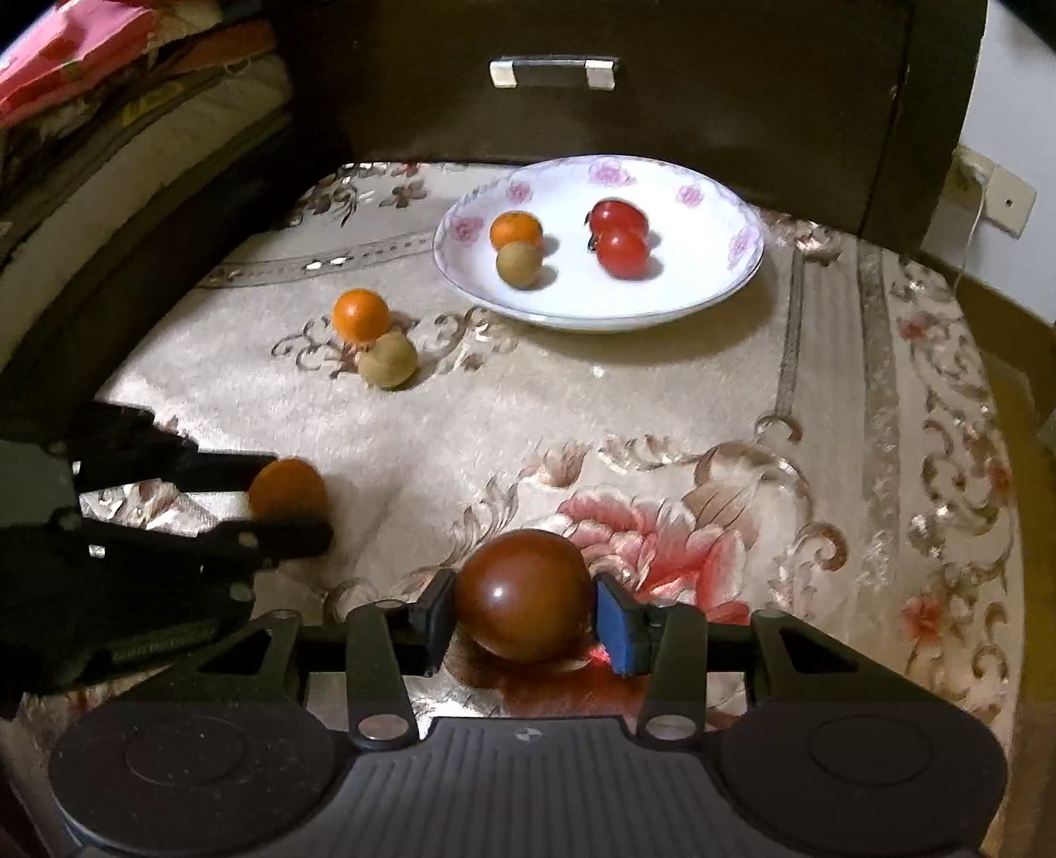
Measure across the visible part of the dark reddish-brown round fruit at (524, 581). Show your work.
True size ~ 3.7 cm
Opposite edges: (524, 530), (524, 662)
Size in the image = 662 - 530 = 132 px
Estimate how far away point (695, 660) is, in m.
0.073
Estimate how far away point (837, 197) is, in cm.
24.5
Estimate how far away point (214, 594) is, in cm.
11.5
